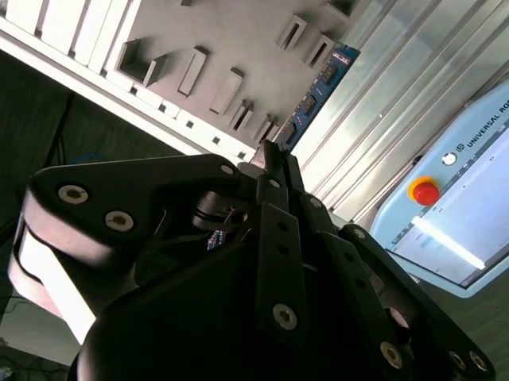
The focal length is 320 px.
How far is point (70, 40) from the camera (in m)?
0.365
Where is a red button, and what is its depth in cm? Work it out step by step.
Location: (426, 194)
Edges: (415, 199), (436, 188)
Apparent size = √((436 - 415)² + (199 - 188)²) = 24 px
Actual size ≈ 2.8 cm
Depth = focal length × actual size / apparent size = 320 × 2.8 / 24 = 37.3 cm
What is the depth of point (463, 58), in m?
0.361
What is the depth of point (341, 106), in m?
0.393
